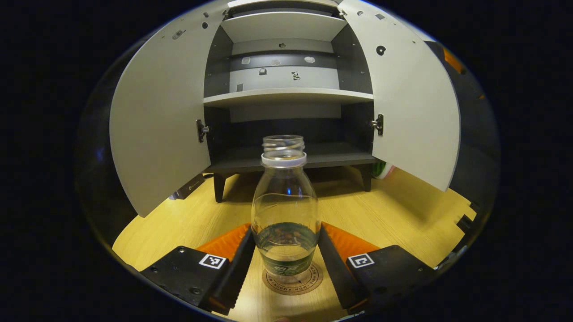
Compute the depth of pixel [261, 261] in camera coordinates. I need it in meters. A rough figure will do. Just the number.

0.21

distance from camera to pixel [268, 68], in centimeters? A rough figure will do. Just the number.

50

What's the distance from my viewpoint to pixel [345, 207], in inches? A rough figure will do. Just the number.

14

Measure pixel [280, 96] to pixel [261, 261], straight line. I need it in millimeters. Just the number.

438

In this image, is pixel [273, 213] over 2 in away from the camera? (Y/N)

Y

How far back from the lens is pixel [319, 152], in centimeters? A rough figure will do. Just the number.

42

